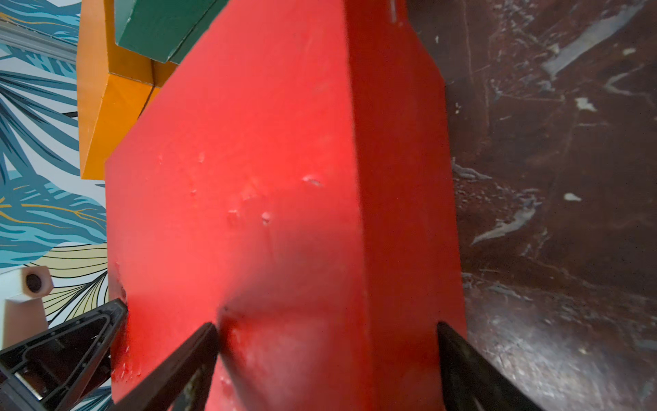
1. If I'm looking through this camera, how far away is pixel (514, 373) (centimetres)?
about 12.6 cm
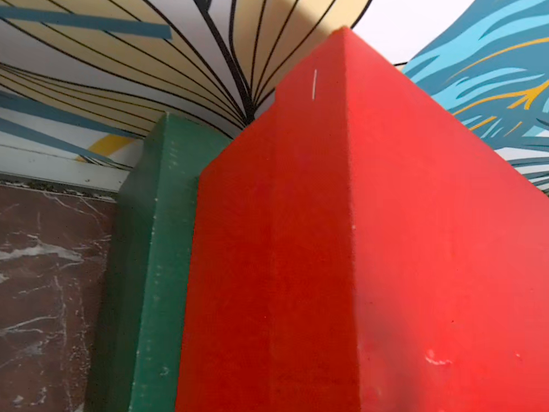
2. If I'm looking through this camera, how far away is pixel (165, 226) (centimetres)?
about 21.3 cm
